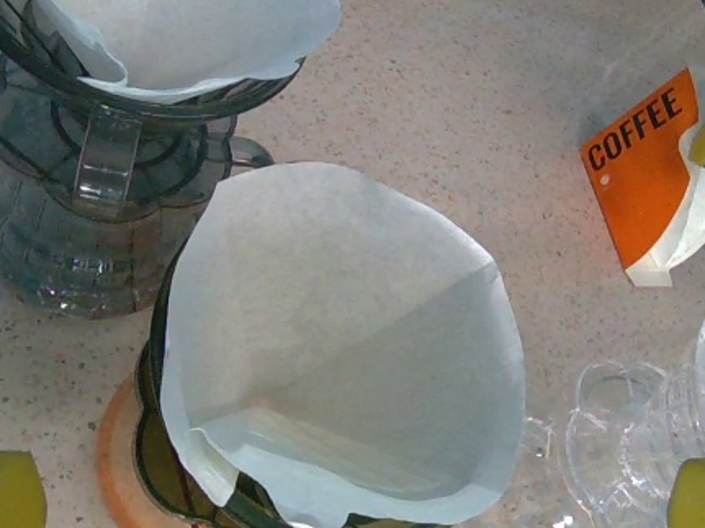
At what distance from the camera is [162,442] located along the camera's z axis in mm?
216

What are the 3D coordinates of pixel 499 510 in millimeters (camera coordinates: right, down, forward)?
(84, 141, 366)

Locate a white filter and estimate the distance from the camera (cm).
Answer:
[345, 340], 21.5 cm

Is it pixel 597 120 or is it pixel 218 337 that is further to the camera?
pixel 597 120

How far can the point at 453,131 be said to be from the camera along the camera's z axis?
48.4 cm

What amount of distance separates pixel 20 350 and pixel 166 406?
0.192m

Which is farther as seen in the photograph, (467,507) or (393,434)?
(393,434)

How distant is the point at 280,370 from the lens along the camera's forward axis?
0.228m

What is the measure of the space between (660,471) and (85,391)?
25.0 centimetres

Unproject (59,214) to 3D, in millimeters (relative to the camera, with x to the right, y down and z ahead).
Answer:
(-115, -19, 247)

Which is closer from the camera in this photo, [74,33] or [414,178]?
[74,33]

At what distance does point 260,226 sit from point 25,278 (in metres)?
0.153

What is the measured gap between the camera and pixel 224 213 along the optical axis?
0.538 feet

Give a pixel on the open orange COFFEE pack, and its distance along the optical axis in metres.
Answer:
(648, 169), 0.478 metres

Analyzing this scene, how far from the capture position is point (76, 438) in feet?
0.936

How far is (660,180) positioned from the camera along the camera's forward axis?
18.47 inches

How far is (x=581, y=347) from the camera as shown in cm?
45.0

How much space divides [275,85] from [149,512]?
0.199 metres

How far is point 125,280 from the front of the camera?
0.284 metres
